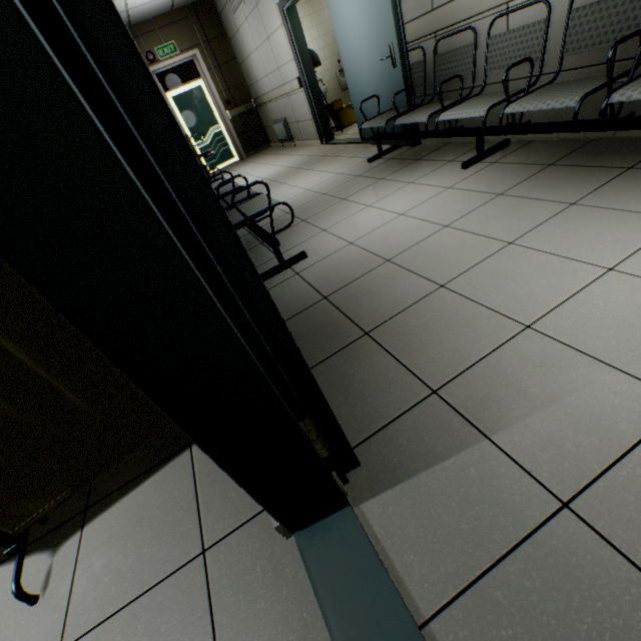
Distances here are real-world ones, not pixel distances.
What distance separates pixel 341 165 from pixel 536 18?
2.58m

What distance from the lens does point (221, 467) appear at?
0.78m

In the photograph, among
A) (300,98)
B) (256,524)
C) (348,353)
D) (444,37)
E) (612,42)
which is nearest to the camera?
(256,524)

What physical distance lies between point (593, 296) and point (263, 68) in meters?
8.22

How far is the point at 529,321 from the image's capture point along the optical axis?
4.48 feet

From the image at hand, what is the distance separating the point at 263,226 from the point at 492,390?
3.09 metres

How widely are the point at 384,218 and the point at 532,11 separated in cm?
185

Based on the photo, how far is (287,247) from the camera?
2.93 meters

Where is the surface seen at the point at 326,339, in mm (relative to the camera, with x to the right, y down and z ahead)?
(30, 101, 1741)

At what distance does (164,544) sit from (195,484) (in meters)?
0.21

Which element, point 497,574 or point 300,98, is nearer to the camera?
point 497,574

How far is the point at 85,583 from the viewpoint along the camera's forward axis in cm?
115

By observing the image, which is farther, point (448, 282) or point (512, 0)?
point (512, 0)

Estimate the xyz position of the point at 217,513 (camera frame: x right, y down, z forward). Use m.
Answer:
(-0.38, 0.71, 1.18)

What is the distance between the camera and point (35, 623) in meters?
1.10

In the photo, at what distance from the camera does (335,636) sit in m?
0.80

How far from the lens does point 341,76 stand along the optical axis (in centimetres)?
924

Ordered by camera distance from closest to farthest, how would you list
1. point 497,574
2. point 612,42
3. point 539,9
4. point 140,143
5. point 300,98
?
point 140,143, point 497,574, point 612,42, point 539,9, point 300,98

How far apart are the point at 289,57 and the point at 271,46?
2.44ft

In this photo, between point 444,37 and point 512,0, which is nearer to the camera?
point 512,0

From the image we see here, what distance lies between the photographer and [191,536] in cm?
115

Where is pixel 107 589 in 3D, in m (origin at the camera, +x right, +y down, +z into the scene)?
(-0.74, 0.93, 1.11)

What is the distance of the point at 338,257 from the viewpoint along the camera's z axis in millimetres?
2432
